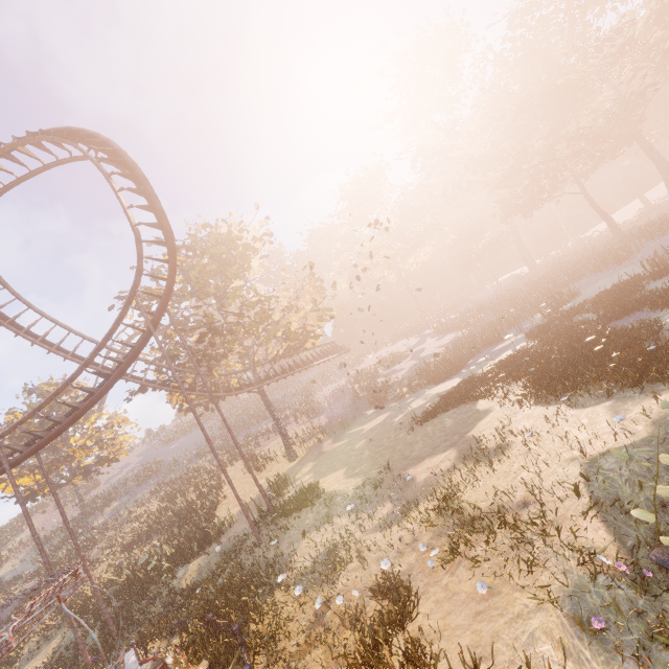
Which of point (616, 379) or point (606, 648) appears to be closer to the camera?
point (606, 648)

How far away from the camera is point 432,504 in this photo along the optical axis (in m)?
9.54

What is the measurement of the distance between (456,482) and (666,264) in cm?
1854

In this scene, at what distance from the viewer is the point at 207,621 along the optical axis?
1020 centimetres

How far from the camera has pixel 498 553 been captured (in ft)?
21.2

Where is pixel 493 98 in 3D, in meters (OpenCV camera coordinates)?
(21.89, -32.37, 45.94)

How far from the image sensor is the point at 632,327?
11.6 m

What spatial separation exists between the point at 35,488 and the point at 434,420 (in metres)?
33.9

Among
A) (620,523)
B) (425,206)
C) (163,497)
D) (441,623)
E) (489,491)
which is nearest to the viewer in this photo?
(620,523)

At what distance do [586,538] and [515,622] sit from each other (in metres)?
1.80

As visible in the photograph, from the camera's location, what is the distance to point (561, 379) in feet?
36.5

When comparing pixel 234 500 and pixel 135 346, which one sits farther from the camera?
pixel 234 500

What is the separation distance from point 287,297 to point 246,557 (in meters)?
18.2

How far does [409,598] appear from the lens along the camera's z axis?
711 cm

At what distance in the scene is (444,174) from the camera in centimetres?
4903

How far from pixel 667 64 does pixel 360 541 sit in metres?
59.1

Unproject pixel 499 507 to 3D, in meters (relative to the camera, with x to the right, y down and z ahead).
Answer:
(3.50, 3.67, 7.11)

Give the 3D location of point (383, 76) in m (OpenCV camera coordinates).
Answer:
(7.91, -41.91, 54.41)

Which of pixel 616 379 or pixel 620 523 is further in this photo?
pixel 616 379

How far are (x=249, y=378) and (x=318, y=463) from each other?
9.55 metres

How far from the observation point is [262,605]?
9570 mm

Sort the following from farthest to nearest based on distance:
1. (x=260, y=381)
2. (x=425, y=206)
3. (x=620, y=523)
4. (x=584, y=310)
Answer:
(x=425, y=206) → (x=260, y=381) → (x=584, y=310) → (x=620, y=523)

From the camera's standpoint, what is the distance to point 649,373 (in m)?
7.97
